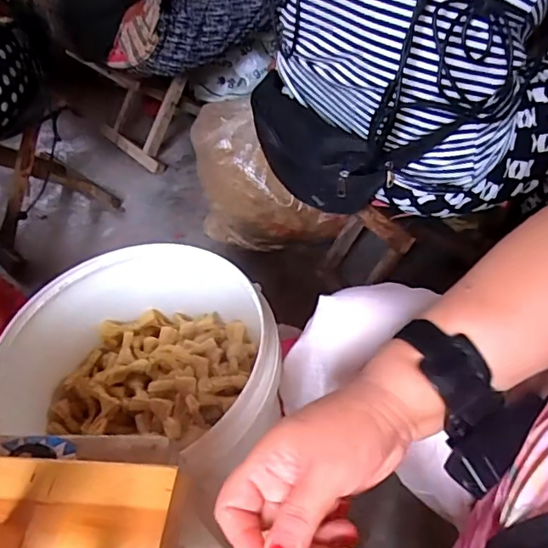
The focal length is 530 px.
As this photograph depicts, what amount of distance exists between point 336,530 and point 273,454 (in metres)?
0.054

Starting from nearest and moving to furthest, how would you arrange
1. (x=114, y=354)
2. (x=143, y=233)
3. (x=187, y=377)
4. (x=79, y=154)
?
(x=187, y=377), (x=114, y=354), (x=143, y=233), (x=79, y=154)

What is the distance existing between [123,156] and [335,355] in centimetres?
107.1

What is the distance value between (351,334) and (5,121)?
843 millimetres

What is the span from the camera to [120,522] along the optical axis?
332 mm

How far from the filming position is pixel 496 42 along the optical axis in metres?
0.559

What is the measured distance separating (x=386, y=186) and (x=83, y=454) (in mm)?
476

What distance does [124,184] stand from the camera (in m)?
1.305

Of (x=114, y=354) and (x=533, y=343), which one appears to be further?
(x=114, y=354)

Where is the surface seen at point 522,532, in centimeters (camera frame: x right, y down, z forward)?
(13.1, 13.6, 26.9)

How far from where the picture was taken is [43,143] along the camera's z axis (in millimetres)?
1427

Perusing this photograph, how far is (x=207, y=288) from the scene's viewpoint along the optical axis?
69.8 cm

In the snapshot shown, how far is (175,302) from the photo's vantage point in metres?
0.731

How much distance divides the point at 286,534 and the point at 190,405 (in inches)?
13.67

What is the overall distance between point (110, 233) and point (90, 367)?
576mm

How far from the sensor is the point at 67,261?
1.200m

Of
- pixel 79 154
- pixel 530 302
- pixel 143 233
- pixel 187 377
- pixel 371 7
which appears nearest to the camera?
pixel 530 302

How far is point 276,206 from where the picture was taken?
936 mm

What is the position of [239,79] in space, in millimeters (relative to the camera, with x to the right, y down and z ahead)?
(-83, -502, 1367)

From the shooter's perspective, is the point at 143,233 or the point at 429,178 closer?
the point at 429,178

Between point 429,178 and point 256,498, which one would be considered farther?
point 429,178

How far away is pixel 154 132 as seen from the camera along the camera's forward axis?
4.407ft

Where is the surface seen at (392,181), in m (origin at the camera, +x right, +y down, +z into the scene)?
(0.157, -0.121, 0.672)
